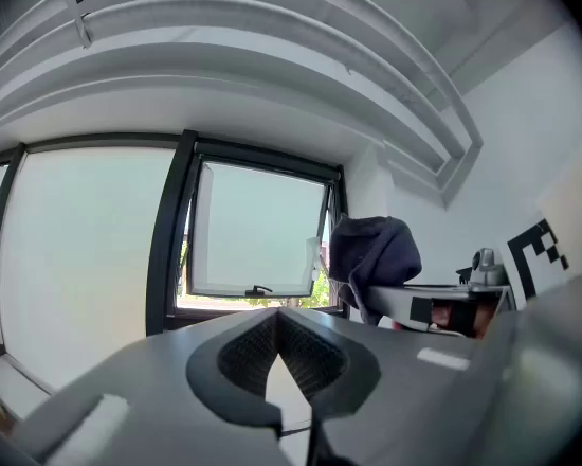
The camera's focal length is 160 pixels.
- For pixel column 185, row 103 and pixel column 397, row 184, whose distance to the camera is larger? Answer in JSON.
- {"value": "pixel column 397, row 184"}
- Say the depth of pixel column 269, row 194. (in mm) Answer in JSON.
- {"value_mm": 924}
- What's farther from the viewpoint: pixel column 360, row 183 or pixel column 412, row 262? Answer in JSON.
- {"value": "pixel column 360, row 183"}
- the camera and pixel column 206, row 173 more than 500 millimeters apart? Answer in JSON.
- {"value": true}
- Give an estimate of the distance between pixel column 397, row 184 and pixel column 240, row 163. (in mm) Answer in JSON.
- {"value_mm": 822}
- Along the viewing direction, how far away is pixel column 240, row 163? (in mm) Answer in JSON.
- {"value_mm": 739}
